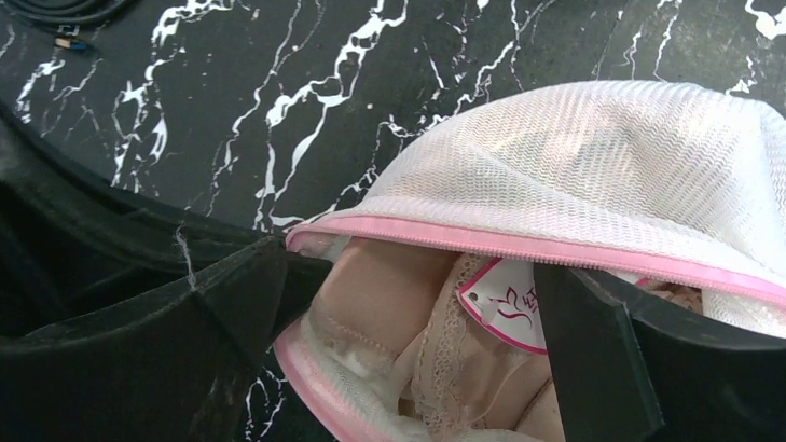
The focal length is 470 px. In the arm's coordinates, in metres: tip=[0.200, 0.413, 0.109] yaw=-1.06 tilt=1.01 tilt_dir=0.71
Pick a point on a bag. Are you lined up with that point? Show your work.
Bag: pixel (650, 181)
Going straight down, the gripper lands at: (416, 249)
Offset right in the picture ≈ 0.072 m
Offset up in the picture ≈ 0.018 m
Picture right, in the arm's axes = (cos(yaw), sin(yaw)) = (cos(-1.06), sin(-1.06)) = (0.489, -0.872)
Picture up, in the arm's axes = (-sin(yaw), cos(yaw)) = (0.872, 0.489)
Move = offset right * picture right + offset up * picture up = 0.072 * (0.489, -0.872) + 0.018 * (0.872, 0.489) = (0.051, -0.054) m
Goal = tip + move = (0.200, 0.413) + (0.051, -0.054) = (0.251, 0.359) m
Distance to move = sqrt(0.051^2 + (-0.054)^2) = 0.074 m
Lined up (within 0.02 m)? 0.074 >= 0.02, so no
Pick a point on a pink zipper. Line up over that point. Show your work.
Pink zipper: pixel (381, 228)
Going straight down, the gripper lands at: (416, 249)
Offset right in the picture ≈ 0.001 m
Offset up in the picture ≈ 0.006 m
Picture right, in the arm's axes = (cos(yaw), sin(yaw)) = (cos(-1.06), sin(-1.06)) = (0.489, -0.872)
Picture up, in the arm's axes = (-sin(yaw), cos(yaw)) = (0.872, 0.489)
Move = offset right * picture right + offset up * picture up = 0.001 * (0.489, -0.872) + 0.006 * (0.872, 0.489) = (0.006, 0.002) m
Goal = tip + move = (0.200, 0.413) + (0.006, 0.002) = (0.206, 0.415) m
Distance to move = sqrt(0.006^2 + 0.002^2) = 0.006 m
Lined up before the move (within 0.02 m)? 0.006 < 0.02, so yes
